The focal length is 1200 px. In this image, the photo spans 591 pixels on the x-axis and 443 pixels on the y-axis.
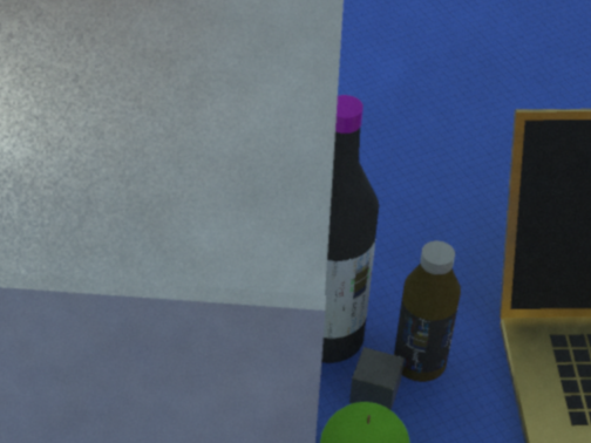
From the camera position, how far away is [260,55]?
49.9cm

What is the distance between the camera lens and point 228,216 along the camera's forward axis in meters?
0.432

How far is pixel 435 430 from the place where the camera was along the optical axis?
115.2 centimetres

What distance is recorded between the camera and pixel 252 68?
0.493m

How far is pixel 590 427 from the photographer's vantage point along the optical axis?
114.6cm

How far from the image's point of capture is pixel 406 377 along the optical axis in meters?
1.195

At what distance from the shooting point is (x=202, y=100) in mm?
478

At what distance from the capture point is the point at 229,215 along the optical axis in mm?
433
